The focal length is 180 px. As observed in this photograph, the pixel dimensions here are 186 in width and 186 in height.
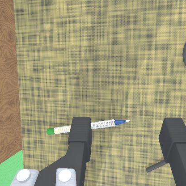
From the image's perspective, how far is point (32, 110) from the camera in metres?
0.301

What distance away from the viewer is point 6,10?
55.7 centimetres

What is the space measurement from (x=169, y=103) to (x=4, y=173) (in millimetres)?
1601

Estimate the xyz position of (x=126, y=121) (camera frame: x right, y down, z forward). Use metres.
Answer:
(0.048, 0.042, 0.255)

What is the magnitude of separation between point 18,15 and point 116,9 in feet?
0.503

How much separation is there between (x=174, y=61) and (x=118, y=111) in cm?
10.3

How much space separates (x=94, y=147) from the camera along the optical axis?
0.918 feet

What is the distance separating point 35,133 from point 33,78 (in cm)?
9.1

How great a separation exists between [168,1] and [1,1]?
0.497 metres

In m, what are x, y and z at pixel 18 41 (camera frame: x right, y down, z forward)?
(-0.118, -0.081, 0.292)

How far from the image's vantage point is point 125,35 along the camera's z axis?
0.247 m

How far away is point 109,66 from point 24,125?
175mm

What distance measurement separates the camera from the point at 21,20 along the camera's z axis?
0.939 feet

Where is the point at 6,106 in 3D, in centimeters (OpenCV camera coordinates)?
(-26.5, 4.2, 56.6)

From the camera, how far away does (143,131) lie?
256 millimetres

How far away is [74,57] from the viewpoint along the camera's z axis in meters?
0.270

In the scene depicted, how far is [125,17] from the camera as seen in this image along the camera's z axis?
9.61 inches

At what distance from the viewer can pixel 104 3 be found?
9.81 inches
